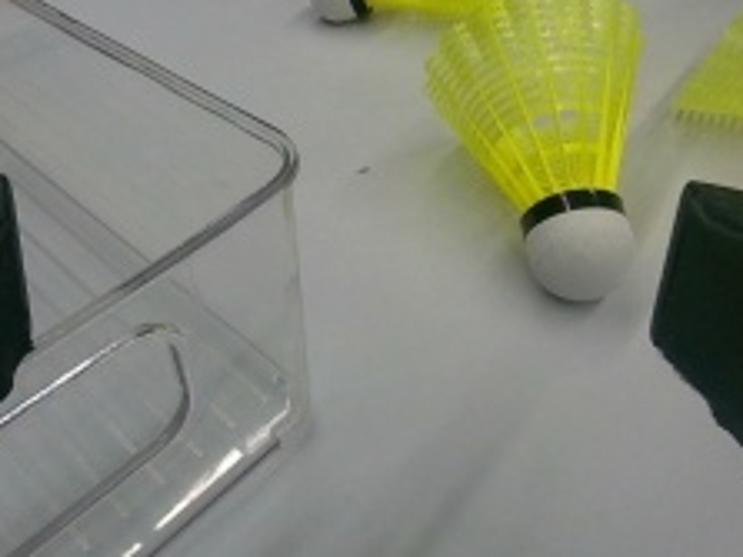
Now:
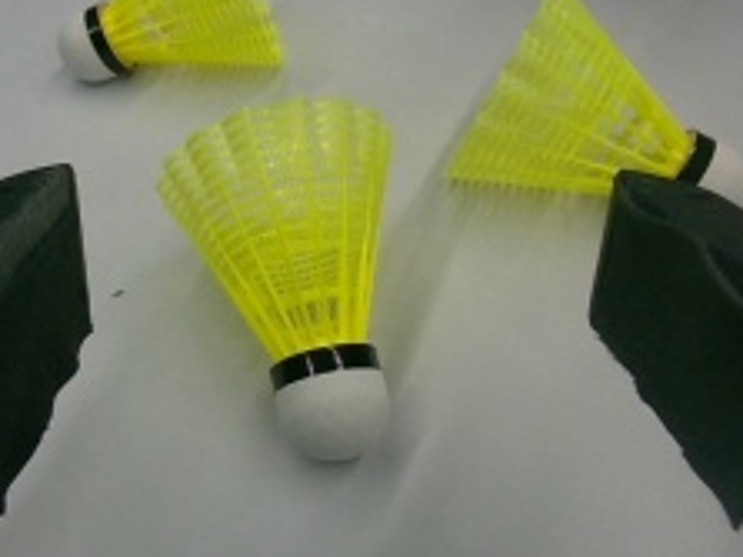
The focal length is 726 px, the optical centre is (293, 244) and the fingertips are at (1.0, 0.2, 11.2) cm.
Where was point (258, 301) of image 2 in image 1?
[520, 152]
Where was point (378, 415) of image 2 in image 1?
[627, 254]
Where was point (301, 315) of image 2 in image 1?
[561, 163]
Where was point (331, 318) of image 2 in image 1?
[588, 167]
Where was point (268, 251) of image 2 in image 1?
[536, 106]
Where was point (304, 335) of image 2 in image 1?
[562, 179]
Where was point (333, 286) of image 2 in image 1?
[592, 143]
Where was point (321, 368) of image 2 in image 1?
[577, 205]
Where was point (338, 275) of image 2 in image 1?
[597, 133]
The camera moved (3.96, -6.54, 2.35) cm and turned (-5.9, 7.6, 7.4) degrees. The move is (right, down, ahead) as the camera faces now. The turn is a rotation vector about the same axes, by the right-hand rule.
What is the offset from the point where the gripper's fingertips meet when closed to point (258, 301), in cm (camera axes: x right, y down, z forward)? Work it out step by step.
Same point in image 1: (520, 152)
Lens distortion: small
Without the rotation = (520, 152) rotated by (5.9, -7.6, -7.4) degrees = (403, 57)
Shift in y = 57 − 301 = -244 px
Pixels from centre = 57 − 244 = -187 px
Depth = (focal length × move down − pixels from centre × move ahead) ÷ shift = (726 × (-6.54) − (-187) × 2.35) ÷ (-244) = (-4748.04 − (-439.45)) ÷ (-244) = -4308.59 ÷ (-244) = 17.7 cm
Right of the camera = (x − centre x) × depth ÷ focal length = (258 − 293) × 17.7 ÷ 726 = -0.9 cm
Down from the camera = (y − centre y) × depth ÷ focal length = (301 − 244) × 17.7 ÷ 726 = 1.4 cm
From the fingertips = (right, down, depth) − fingertips = (-0.9, 1.4, 17.7) − (1.0, 0.2, 11.2) = (-1.9, 1.2, 6.5) cm
Would the fingertips close on that exact spot? no
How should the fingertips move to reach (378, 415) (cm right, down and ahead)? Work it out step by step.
Same point in image 1: (627, 254)
Lens distortion: small
Without the rotation = (627, 254) rotated by (5.9, -7.6, -7.4) degrees = (512, 145)
Shift in y = 145 − 415 = -270 px
Pixels from centre = 145 − 244 = -99 px
Depth = (focal length × move down − pixels from centre × move ahead) ÷ shift = (726 × (-6.54) − (-99) × 2.35) ÷ (-270) = (-4748.04 − (-232.65)) ÷ (-270) = -4515.39 ÷ (-270) = 16.7 cm
Right of the camera = (x − centre x) × depth ÷ focal length = (378 − 293) × 16.7 ÷ 726 = 2.0 cm
Down from the camera = (y − centre y) × depth ÷ focal length = (415 − 244) × 16.7 ÷ 726 = 3.9 cm
From the fingertips = (right, down, depth) − fingertips = (2.0, 3.9, 16.7) − (1.0, 0.2, 11.2) = (1.0, 3.7, 5.5) cm
Would the fingertips close on that exact spot? no
